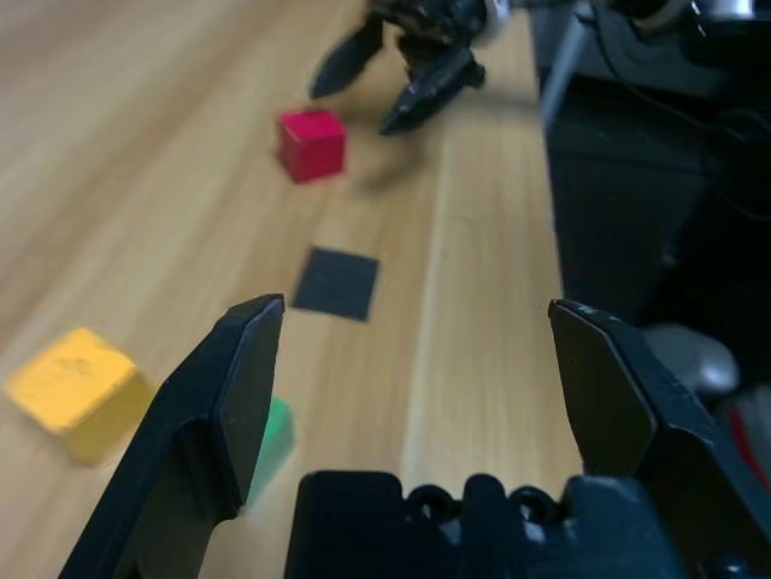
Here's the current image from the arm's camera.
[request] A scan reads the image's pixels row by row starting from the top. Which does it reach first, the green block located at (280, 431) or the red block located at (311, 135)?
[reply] The red block.
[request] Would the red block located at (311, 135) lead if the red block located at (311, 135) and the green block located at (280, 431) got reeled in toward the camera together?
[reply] No.
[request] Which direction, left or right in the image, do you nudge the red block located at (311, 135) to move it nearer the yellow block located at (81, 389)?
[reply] Left.
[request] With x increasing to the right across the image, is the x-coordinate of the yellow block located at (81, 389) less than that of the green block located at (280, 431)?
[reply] Yes.
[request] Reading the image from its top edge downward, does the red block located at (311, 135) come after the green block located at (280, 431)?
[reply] No.
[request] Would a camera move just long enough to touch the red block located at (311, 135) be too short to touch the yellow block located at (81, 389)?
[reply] No.
